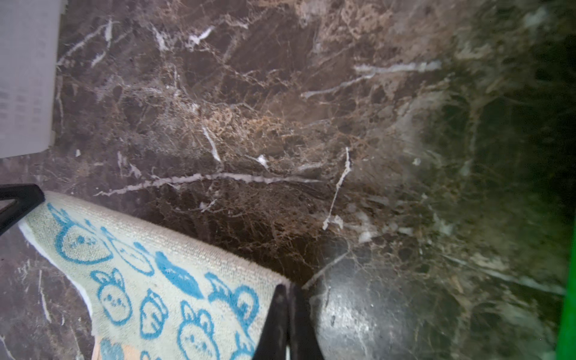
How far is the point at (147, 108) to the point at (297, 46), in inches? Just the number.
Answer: 6.4
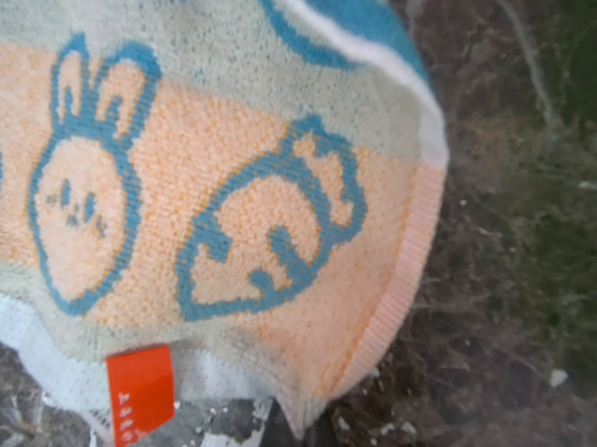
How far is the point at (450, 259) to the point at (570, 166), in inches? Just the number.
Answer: 1.5
